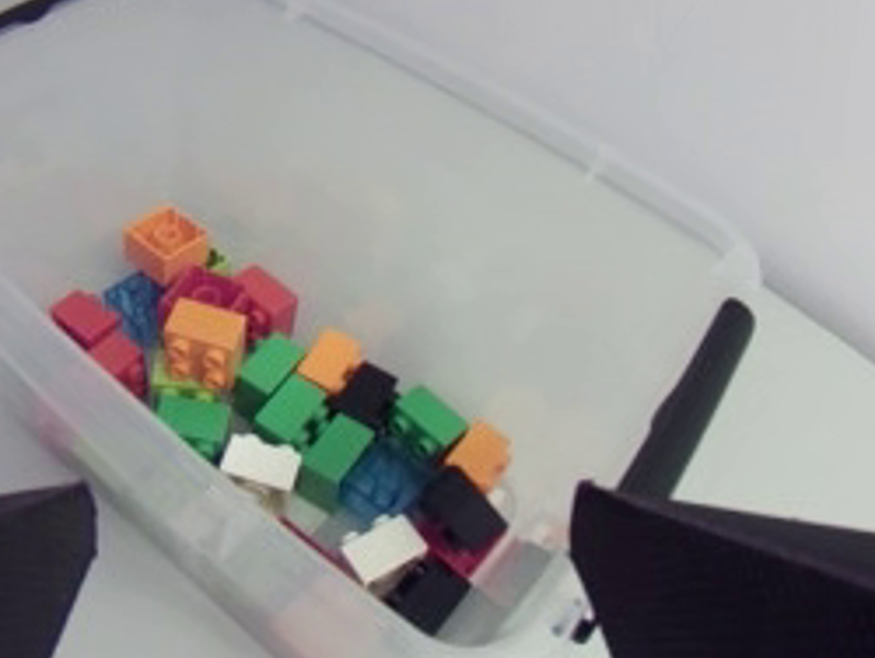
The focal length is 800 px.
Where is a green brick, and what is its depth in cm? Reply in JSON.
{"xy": [348, 439], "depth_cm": 34.6}
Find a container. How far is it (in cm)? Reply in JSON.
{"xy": [526, 274], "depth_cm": 30.5}
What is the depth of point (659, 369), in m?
0.259
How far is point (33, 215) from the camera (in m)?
0.339
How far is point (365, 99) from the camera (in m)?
0.316
